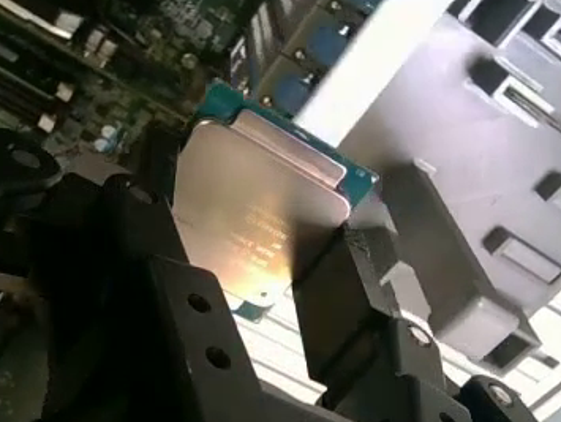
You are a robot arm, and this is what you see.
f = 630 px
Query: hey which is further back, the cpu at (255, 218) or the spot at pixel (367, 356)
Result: the cpu at (255, 218)
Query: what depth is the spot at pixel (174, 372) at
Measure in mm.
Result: 72 mm
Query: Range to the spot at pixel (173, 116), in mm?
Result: 346 mm
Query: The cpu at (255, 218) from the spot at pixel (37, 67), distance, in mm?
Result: 224 mm
